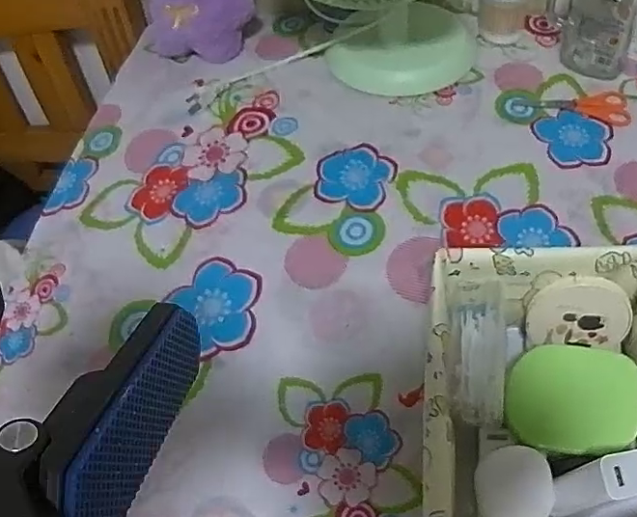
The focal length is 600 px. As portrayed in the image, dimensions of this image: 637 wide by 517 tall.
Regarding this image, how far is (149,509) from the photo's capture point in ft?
1.29

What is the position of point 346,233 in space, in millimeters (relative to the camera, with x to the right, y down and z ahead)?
(24, -21, 514)

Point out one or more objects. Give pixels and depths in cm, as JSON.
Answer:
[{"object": "green case", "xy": [573, 399], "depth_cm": 34.8}, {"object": "round compact", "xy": [578, 317], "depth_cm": 37.4}, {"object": "white charger", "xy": [631, 476], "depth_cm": 29.1}]

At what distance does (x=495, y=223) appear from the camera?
497 mm

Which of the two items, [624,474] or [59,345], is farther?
[59,345]

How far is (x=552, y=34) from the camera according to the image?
0.65 m

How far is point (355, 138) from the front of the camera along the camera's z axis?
58.2cm

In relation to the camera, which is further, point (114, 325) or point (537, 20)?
point (537, 20)

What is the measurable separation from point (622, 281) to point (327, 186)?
282 millimetres

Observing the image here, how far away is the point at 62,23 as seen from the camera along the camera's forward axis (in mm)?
742

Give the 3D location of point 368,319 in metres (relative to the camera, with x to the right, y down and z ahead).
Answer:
(0.038, 0.048, 0.462)

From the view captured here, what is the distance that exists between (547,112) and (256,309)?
0.36 meters

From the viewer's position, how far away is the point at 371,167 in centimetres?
55.7

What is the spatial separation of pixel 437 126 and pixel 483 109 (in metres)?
0.06

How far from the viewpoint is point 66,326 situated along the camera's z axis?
1.617 feet

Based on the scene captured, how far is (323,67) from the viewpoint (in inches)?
25.99

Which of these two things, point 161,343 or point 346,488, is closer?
point 161,343

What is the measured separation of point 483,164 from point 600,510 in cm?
33.3
